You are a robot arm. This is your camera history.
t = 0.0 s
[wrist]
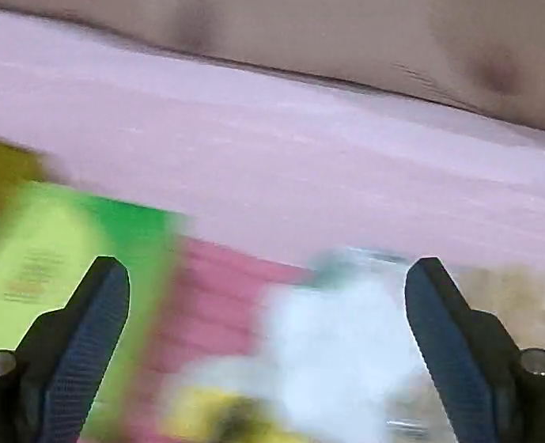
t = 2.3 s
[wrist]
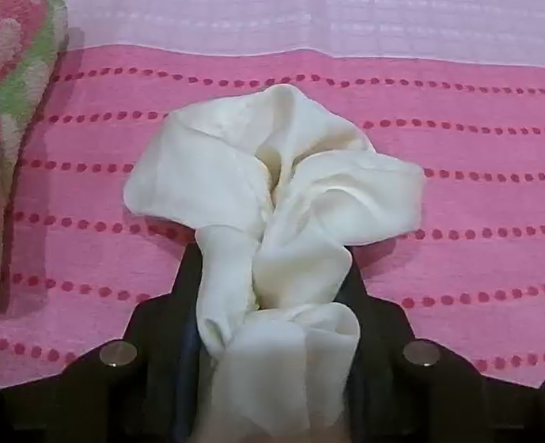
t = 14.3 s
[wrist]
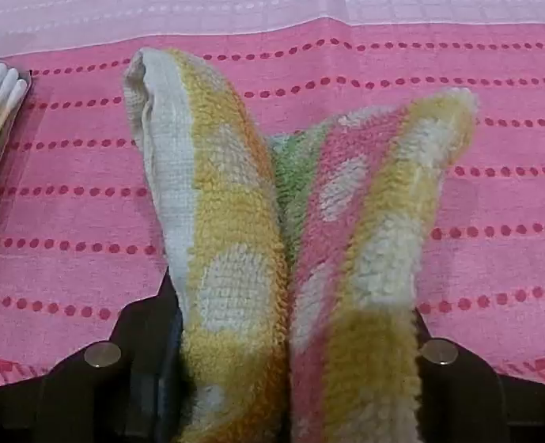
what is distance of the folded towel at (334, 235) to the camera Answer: 8.7cm
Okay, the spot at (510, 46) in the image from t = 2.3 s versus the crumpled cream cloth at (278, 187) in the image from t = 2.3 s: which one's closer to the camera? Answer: the crumpled cream cloth at (278, 187) in the image from t = 2.3 s
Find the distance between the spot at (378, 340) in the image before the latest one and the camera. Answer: 7.8cm
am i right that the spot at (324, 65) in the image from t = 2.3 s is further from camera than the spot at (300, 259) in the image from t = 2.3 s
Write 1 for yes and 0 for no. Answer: 1
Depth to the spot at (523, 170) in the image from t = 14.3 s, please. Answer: 13.9cm
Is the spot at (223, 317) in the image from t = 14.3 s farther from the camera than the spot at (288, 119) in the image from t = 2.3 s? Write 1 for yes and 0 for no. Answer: 0
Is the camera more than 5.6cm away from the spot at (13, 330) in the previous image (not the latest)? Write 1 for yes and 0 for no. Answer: 1
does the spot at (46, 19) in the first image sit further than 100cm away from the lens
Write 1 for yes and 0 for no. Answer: 0
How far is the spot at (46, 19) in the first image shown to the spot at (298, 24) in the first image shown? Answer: 31.7cm
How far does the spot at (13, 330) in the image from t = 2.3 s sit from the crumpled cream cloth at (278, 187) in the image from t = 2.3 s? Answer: 7.6cm
